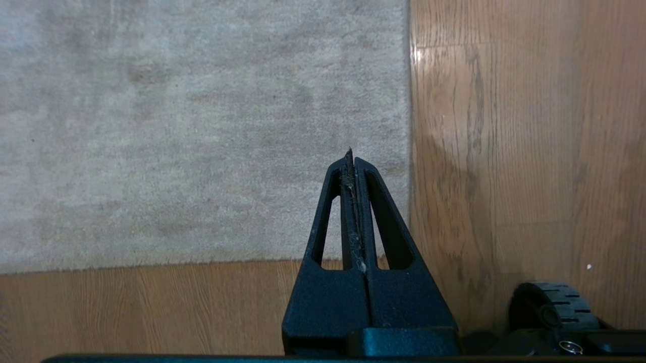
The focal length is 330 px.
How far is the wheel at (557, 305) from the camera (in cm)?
49.5
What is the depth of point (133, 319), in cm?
61.4
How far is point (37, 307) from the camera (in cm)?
62.2
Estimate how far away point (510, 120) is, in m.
0.537
